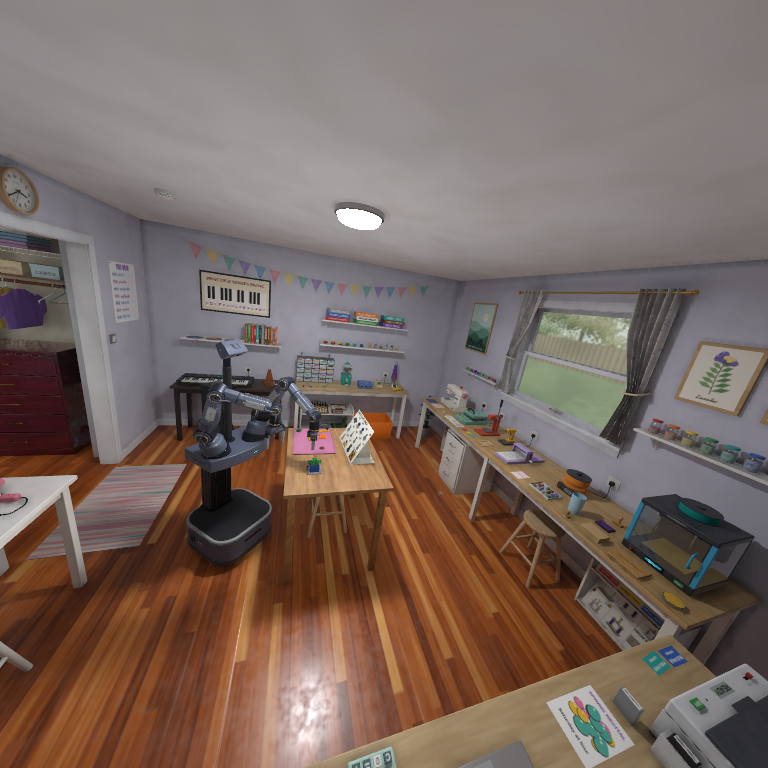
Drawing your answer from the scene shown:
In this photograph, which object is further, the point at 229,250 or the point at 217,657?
the point at 229,250

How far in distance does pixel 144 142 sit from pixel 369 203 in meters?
0.990

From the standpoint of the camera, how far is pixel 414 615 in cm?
180.9

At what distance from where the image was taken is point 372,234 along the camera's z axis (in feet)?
7.067

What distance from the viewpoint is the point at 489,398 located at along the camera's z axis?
3438 millimetres

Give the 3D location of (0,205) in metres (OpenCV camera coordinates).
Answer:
(-2.209, -1.028, 1.590)

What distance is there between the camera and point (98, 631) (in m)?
1.501

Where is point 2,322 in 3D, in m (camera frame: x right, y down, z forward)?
(-3.534, -0.570, 2.557)

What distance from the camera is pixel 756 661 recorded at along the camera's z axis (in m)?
1.414

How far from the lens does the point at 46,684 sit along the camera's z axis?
4.229 ft

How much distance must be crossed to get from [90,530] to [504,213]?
3448 millimetres

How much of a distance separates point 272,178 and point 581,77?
4.203ft

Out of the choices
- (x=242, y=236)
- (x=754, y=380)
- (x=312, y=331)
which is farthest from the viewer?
(x=312, y=331)

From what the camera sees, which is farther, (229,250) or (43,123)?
(229,250)

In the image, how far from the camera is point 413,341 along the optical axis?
426.7 cm

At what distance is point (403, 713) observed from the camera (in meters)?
1.364

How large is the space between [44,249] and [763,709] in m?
5.286

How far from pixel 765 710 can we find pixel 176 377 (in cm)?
473.8

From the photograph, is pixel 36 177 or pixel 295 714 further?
pixel 36 177

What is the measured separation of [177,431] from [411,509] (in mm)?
2876

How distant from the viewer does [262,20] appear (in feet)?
1.826

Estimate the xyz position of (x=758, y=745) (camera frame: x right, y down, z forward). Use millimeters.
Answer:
(1001, 966, 738)

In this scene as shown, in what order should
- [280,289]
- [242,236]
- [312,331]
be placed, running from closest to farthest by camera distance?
[242,236] < [280,289] < [312,331]
